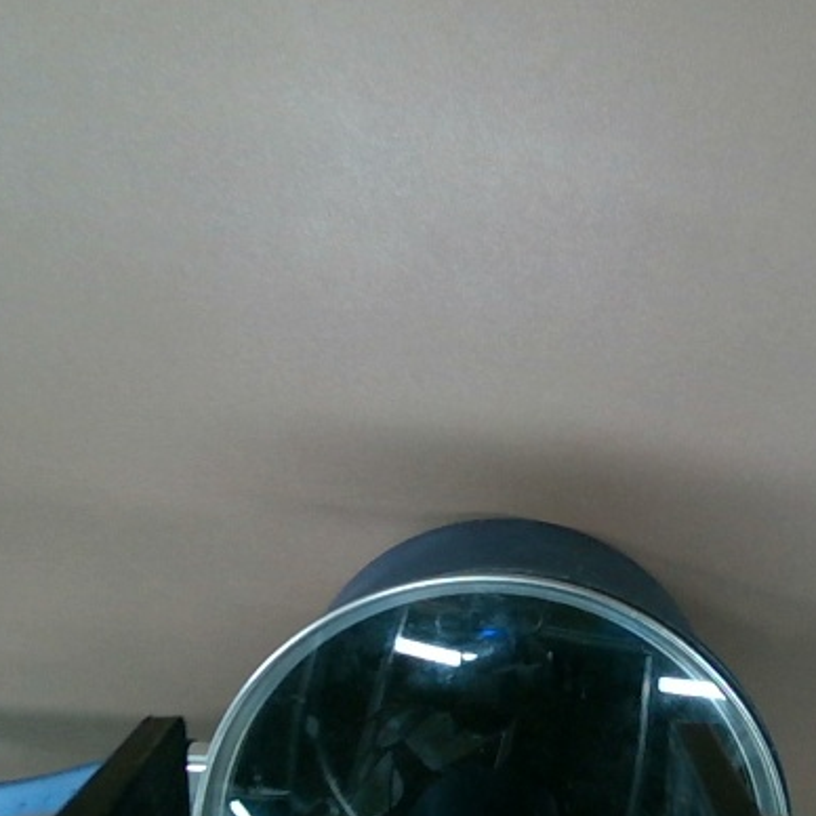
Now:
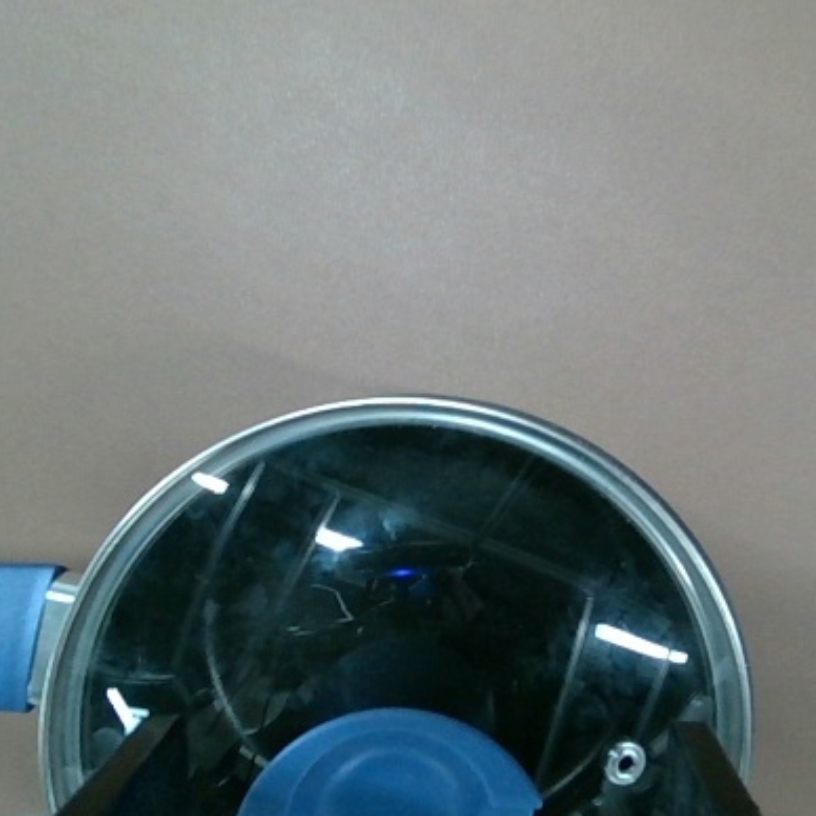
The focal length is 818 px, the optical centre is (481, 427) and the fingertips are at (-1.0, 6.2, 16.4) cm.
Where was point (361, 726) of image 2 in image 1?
out of view
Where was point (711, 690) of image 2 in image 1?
[737, 756]
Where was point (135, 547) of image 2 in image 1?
[251, 710]
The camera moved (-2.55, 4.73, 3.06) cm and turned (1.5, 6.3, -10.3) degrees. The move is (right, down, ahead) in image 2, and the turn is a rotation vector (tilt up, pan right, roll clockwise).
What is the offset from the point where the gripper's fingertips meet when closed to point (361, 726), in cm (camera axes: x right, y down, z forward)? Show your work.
Same point in image 1: out of view, so can't triangulate
Depth by eye: about 15.0 cm
Right of the camera = (x - centre x) * depth / focal length = (361 - 481) * 15.0 / 818 = -2.2 cm
Down from the camera = (y - centre y) * depth / focal length = (726 - 427) * 15.0 / 818 = 5.5 cm
Offset = (right, down, depth) - fingertips = (-2.2, 5.5, 15.0) - (-1.0, 6.2, 16.4) = (-1.2, -0.7, -1.4) cm
Would closing now pinch that exact spot? yes
